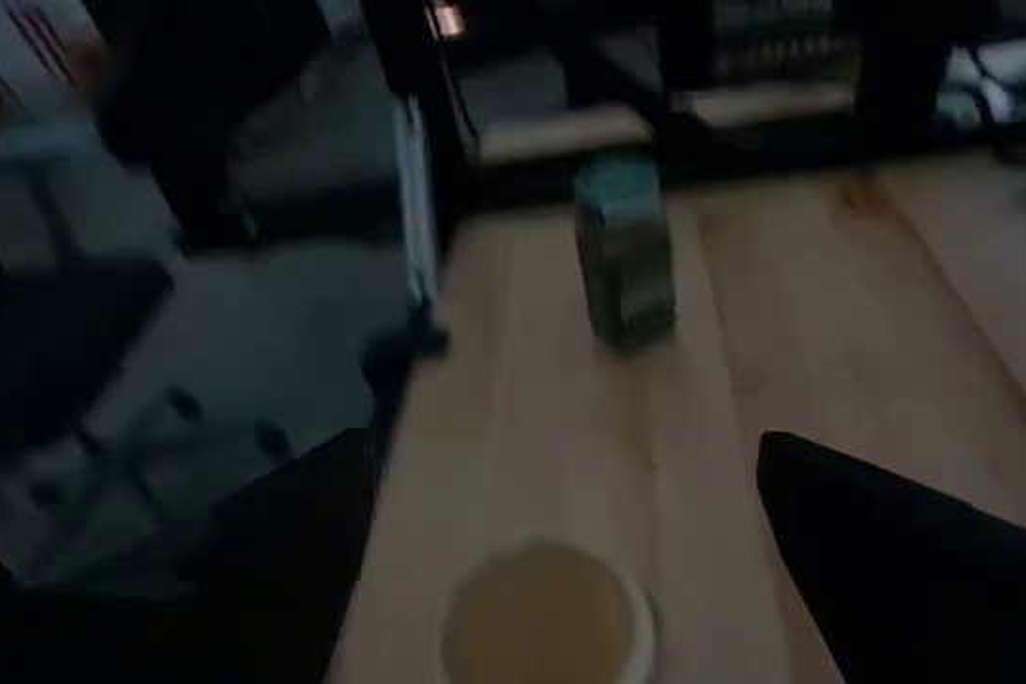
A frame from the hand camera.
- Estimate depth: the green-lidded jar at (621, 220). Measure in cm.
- 32.2cm
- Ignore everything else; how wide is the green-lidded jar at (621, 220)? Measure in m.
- 0.049m
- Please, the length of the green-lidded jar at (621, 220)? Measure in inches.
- 4.4in
